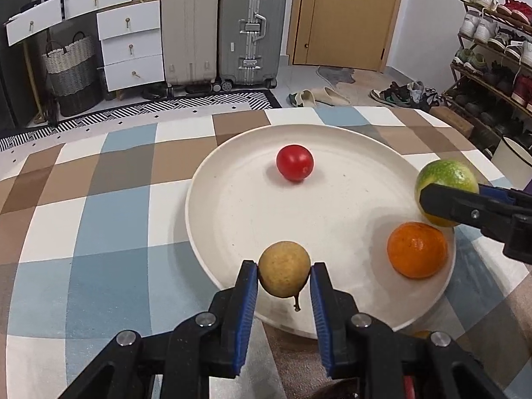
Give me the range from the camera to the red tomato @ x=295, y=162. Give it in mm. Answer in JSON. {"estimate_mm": 236}
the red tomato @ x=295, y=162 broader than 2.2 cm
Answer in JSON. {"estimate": true}
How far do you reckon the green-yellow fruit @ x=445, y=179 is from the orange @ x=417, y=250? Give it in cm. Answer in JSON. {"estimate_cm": 5.4}
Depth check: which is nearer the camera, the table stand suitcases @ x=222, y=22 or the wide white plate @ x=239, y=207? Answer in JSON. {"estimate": "wide white plate"}
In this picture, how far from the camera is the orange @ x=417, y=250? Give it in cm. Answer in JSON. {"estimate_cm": 17.1}
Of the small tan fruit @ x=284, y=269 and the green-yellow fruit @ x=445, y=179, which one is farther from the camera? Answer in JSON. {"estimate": "green-yellow fruit"}
